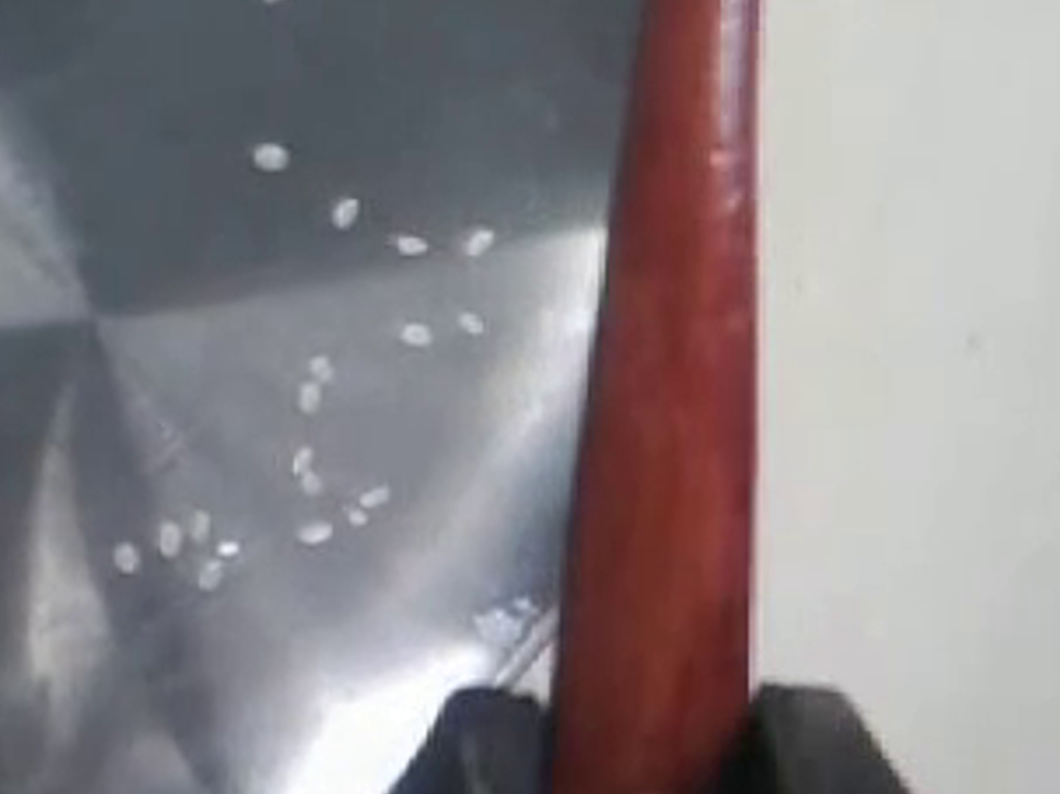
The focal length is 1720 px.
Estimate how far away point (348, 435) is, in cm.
26.0
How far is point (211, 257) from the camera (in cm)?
23.0
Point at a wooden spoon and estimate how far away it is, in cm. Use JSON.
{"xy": [652, 666], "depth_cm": 10.9}
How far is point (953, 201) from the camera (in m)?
0.363
